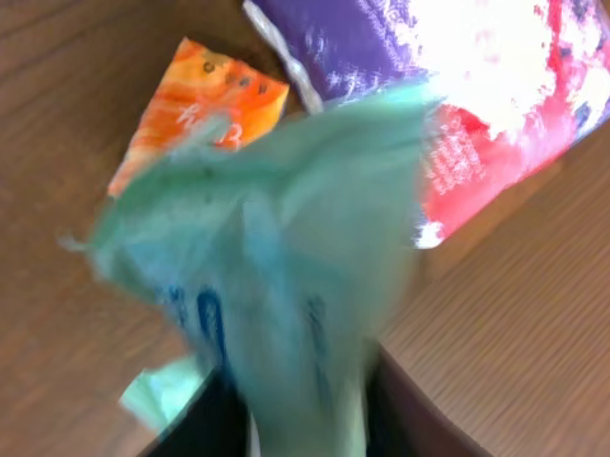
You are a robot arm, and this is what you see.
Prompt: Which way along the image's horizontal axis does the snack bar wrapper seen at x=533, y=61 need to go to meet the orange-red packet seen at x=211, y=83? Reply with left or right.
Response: left

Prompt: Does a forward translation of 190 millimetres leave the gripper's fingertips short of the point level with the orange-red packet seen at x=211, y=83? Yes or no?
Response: no

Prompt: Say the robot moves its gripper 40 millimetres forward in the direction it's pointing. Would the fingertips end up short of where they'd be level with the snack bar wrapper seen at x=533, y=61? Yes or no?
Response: yes

